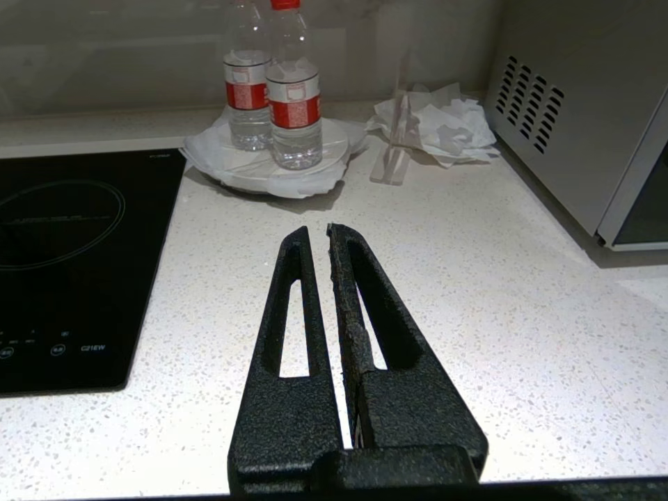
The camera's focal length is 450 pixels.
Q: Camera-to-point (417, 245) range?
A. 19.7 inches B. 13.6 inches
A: A
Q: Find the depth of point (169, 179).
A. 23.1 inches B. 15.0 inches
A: A
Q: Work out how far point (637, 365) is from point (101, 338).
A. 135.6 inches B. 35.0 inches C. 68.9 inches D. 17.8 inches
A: D
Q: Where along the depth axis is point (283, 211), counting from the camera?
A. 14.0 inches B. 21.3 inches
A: B
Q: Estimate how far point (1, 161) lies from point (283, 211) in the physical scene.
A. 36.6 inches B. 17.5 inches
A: B
